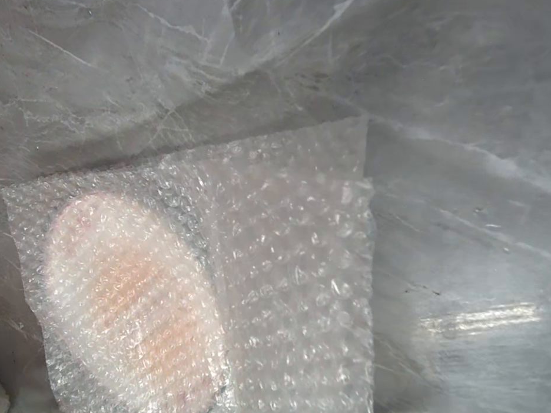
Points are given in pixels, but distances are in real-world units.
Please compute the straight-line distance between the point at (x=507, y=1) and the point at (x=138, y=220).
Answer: Looks like 0.254 m.
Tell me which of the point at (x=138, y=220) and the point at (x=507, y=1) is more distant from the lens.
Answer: That would be the point at (x=138, y=220).
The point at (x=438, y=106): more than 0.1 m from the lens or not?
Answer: yes
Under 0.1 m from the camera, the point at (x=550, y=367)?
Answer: no
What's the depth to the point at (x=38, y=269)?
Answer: It's about 0.365 m away.
